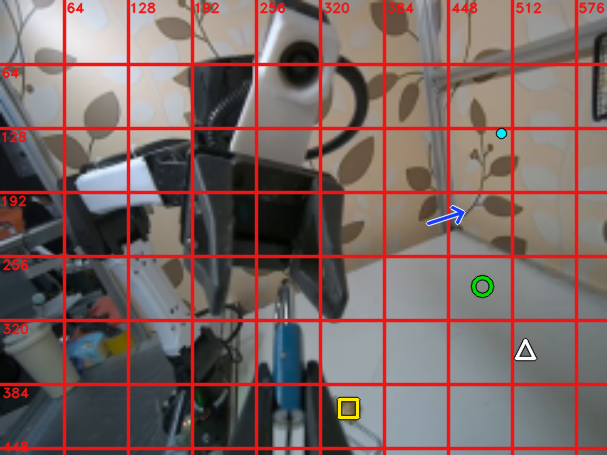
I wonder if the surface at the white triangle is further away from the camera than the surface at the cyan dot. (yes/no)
No.

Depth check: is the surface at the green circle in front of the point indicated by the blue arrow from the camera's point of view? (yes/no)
Yes.

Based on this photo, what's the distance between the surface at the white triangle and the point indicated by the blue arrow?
A string stretched from the surface at the white triangle to the point indicated by the blue arrow would measure 47.1 cm.

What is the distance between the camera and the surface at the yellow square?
In this image, the depth of the surface at the yellow square is roughly 44.4 cm.

